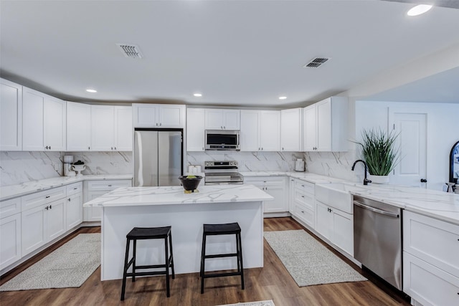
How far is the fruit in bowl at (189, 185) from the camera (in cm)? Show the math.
Edges: (179, 178), (202, 178)
True size ≈ 27.7 cm
Size in pixels = 202 − 179 = 23 px
Focal length ≈ 200 px
Distance = focal length × true size ÷ size in pixels = 200 × 27.7 ÷ 23 = 240.9 cm
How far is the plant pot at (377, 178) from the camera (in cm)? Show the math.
Edges: (369, 179), (389, 180)
True size ≈ 29.6 cm
Size in pixels = √((389 − 369)² + (180 − 179)²) = 20 px
Distance = focal length × true size ÷ size in pixels = 200 × 29.6 ÷ 20 = 296.0 cm
